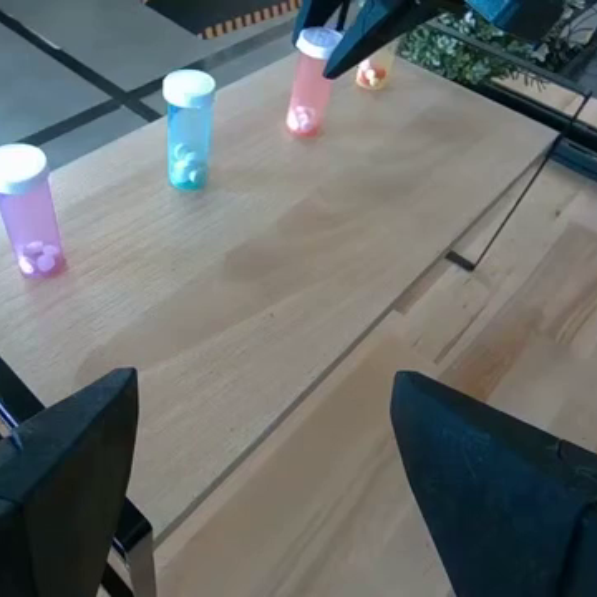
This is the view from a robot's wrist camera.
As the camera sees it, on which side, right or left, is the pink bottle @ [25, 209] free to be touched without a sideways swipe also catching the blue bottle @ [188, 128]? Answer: left
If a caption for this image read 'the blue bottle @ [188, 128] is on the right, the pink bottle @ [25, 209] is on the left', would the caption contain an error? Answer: no
